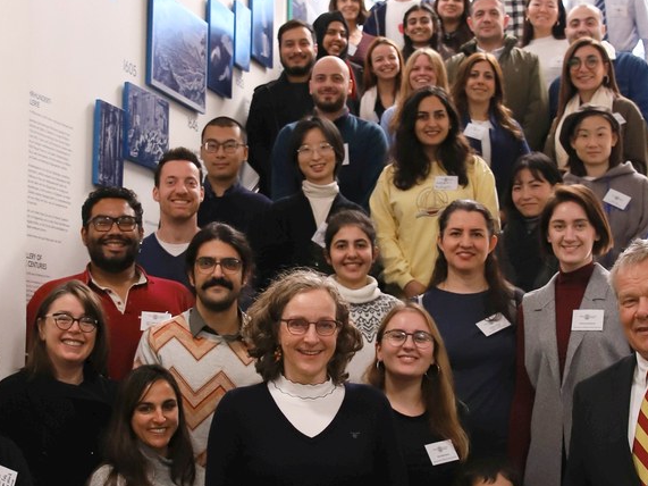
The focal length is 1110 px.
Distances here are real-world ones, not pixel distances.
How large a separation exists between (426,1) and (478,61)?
180cm

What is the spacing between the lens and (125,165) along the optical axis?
499cm

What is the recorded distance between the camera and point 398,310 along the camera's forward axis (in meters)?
3.20

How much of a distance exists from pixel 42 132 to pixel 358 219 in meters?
1.39

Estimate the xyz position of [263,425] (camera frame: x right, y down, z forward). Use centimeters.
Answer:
(-14, 42, 256)

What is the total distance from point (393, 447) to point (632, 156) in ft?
9.43

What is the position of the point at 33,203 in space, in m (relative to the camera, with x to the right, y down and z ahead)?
(-1.10, -0.15, 4.17)

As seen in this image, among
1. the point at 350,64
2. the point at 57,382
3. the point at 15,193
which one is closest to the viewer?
the point at 57,382

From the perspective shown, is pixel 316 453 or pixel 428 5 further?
pixel 428 5

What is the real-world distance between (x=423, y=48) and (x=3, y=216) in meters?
2.52

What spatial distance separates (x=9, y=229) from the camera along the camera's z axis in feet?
12.5

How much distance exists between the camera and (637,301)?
2.19 meters

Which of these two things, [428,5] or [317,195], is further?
[428,5]

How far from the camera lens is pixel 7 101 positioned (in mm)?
3790

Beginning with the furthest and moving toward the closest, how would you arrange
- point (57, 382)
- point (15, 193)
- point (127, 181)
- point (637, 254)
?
1. point (127, 181)
2. point (15, 193)
3. point (57, 382)
4. point (637, 254)

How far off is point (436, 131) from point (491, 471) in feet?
5.73

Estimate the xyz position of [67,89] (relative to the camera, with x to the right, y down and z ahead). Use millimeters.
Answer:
(-1047, -628, 4511)

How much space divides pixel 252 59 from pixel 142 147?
1.79 meters

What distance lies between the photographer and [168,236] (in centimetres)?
422

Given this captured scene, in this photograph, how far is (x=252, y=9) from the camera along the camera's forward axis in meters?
6.76

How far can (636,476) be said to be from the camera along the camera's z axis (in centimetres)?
216

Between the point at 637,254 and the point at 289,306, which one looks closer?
the point at 637,254

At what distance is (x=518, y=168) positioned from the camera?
435cm
